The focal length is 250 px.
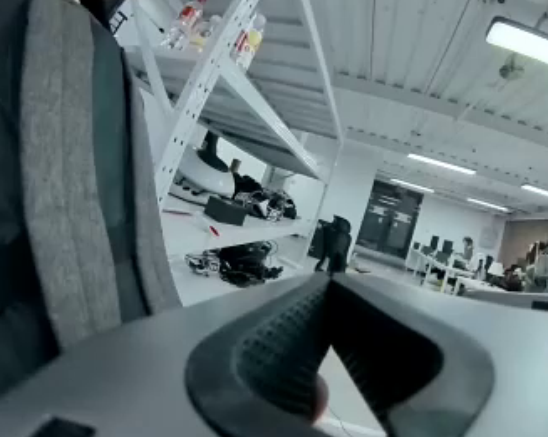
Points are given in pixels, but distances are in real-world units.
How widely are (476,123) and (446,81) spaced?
32.41 inches

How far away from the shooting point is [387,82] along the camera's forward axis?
2656 millimetres

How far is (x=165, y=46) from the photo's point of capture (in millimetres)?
587

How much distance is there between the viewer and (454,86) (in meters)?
2.109

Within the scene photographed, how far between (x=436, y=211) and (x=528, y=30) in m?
4.537

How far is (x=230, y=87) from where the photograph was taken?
0.581m

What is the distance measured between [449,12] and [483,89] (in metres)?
1.202

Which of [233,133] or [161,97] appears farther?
[233,133]

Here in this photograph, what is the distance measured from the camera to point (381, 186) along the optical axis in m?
5.169

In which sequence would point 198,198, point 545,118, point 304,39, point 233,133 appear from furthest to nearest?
point 545,118 → point 233,133 → point 198,198 → point 304,39

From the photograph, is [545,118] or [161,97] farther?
[545,118]

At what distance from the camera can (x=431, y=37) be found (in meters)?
1.579

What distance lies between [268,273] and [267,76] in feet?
4.310

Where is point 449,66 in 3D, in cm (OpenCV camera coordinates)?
(175.1, -148.7, 183.0)

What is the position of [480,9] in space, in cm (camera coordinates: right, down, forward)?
(147.4, -148.2, 103.5)

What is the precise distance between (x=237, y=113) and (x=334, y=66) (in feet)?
8.292

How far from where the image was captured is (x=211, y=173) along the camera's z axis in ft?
3.818

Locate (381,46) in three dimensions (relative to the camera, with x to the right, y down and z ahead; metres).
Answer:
(1.052, -1.738, 2.010)

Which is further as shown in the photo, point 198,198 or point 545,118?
point 545,118

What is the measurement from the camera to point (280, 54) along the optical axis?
1111 millimetres

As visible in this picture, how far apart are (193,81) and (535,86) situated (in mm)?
3053

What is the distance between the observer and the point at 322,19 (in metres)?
1.946

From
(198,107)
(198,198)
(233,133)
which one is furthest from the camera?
(233,133)
